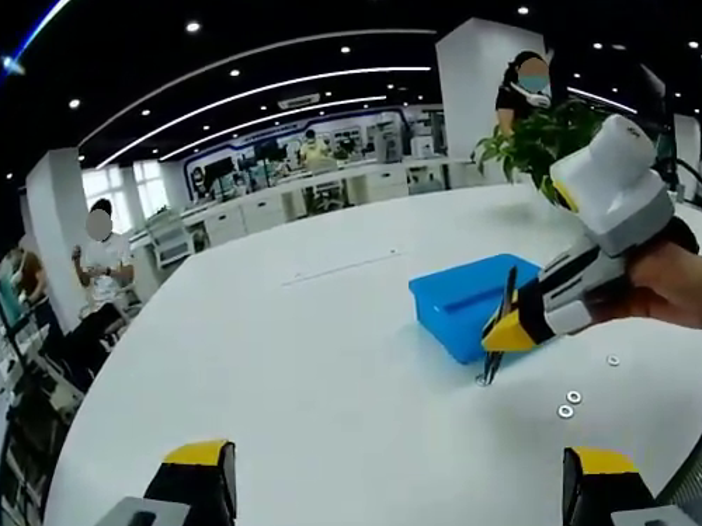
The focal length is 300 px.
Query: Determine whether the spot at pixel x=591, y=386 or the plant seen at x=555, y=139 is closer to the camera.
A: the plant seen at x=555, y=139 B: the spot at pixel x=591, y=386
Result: B
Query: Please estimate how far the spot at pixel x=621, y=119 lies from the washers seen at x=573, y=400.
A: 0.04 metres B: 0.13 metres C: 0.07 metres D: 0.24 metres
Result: D
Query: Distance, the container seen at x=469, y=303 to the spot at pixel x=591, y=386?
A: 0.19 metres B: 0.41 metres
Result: A
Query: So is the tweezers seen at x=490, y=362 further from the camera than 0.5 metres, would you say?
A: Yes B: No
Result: B
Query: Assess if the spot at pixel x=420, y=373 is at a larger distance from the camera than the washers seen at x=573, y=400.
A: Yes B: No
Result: A
